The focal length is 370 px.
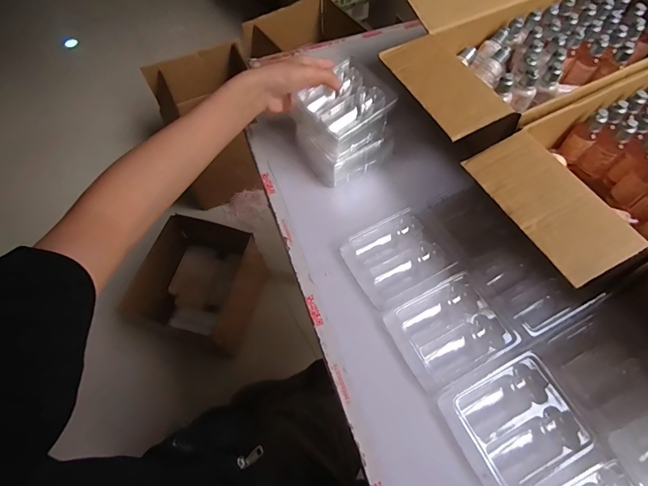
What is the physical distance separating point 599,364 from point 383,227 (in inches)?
9.69

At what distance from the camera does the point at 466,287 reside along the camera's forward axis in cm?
38.9

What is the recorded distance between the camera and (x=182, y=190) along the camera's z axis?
1.305 feet

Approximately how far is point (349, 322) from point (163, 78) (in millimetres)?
1235

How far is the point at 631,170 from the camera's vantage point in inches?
16.50

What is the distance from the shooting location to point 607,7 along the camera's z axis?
0.507 meters

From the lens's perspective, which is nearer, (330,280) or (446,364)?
(446,364)

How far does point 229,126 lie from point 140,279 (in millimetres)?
767

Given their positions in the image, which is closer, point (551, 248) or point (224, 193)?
point (551, 248)

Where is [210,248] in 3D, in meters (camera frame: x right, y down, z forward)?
(-0.372, 0.020, 1.220)

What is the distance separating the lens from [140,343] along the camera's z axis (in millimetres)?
1018

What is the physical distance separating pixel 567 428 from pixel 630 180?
0.935 feet

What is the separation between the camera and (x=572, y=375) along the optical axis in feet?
1.154

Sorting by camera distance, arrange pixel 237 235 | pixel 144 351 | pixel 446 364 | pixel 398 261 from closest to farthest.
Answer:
pixel 446 364, pixel 398 261, pixel 144 351, pixel 237 235

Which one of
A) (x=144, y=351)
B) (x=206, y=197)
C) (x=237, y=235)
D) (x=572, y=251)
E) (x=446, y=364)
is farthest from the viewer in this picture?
(x=206, y=197)

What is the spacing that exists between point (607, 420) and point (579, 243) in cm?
15.9

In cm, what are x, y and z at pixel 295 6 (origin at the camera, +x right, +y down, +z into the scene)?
(-10.7, -89.1, 139.7)

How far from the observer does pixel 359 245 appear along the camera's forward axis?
1.384 ft

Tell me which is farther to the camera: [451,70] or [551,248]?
[451,70]

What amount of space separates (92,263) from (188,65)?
1202 millimetres

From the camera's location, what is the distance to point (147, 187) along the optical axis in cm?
35.8

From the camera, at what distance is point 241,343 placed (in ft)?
3.575

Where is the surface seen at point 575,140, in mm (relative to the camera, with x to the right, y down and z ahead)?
(296, -120, 436)
